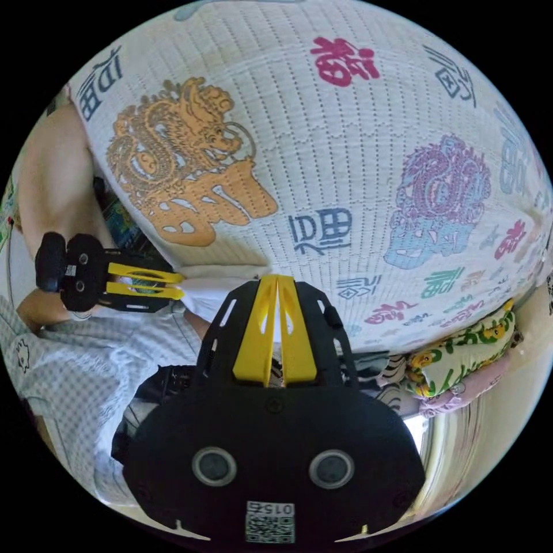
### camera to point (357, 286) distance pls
Its depth is about 27.5 centimeters.

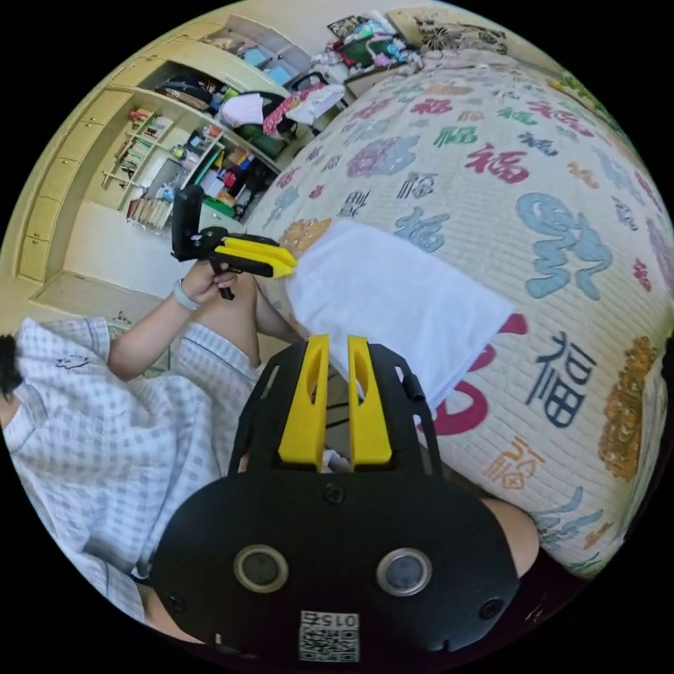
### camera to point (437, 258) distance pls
Its depth is about 26.5 centimeters.

